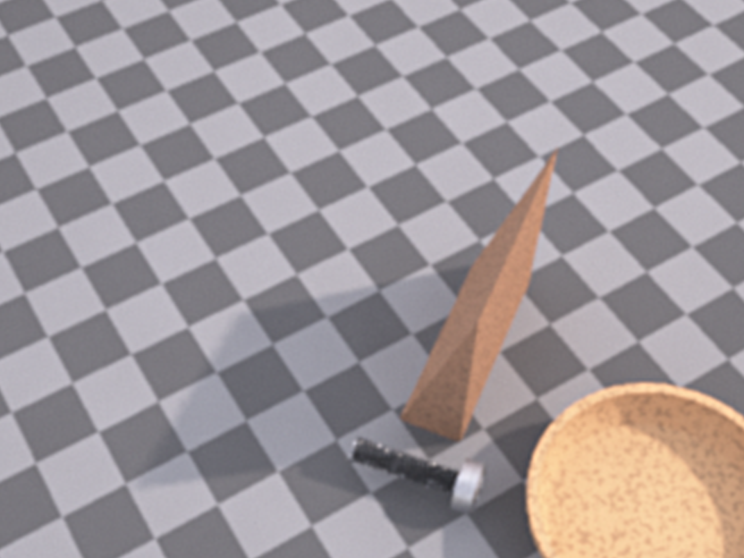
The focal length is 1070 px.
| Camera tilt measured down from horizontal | 54 deg |
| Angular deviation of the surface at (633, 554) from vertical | 90 deg |
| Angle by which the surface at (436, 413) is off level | 90 deg |
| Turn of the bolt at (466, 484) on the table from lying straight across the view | 20 deg |
